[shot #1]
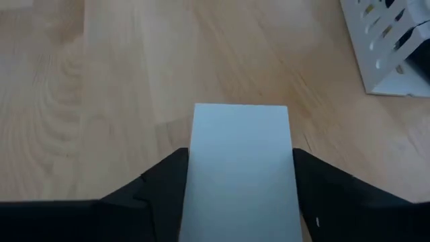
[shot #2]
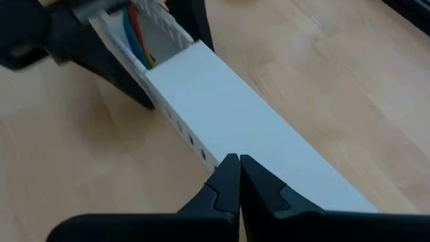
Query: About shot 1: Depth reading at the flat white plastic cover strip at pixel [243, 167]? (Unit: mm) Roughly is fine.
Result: 93 mm
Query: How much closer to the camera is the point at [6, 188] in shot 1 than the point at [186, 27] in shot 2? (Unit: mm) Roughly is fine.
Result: 101 mm
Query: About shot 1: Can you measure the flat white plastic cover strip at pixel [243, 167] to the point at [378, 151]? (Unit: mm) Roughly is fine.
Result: 70 mm
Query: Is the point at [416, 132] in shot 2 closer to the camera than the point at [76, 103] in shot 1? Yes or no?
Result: no
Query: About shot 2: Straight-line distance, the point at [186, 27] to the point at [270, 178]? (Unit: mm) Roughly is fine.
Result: 161 mm
